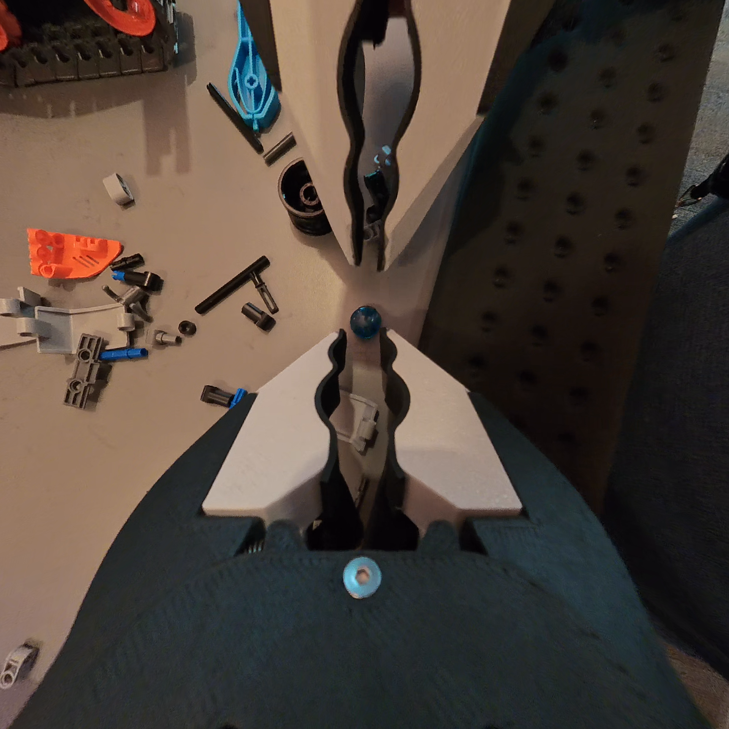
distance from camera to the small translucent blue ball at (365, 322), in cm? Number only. 15.4
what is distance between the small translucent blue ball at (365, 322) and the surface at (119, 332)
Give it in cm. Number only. 13.2
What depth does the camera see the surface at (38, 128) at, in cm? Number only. 17.5
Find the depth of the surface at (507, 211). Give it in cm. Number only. 14.4
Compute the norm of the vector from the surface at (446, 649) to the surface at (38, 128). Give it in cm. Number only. 29.5
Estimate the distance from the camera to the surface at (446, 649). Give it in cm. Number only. 4.2
